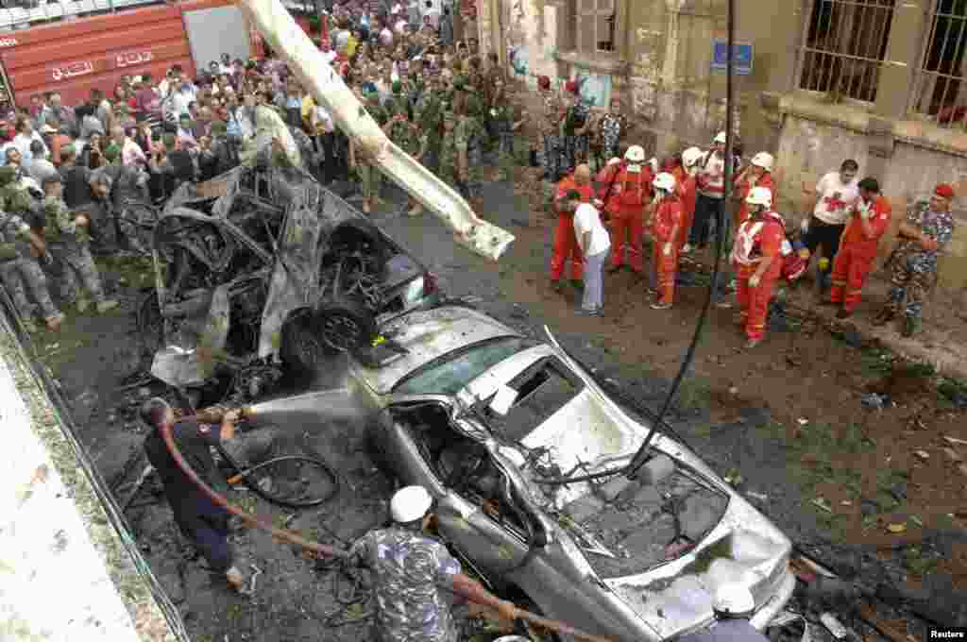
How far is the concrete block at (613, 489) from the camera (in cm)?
505.1
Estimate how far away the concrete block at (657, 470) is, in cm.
518.8
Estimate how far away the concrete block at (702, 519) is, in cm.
491.4
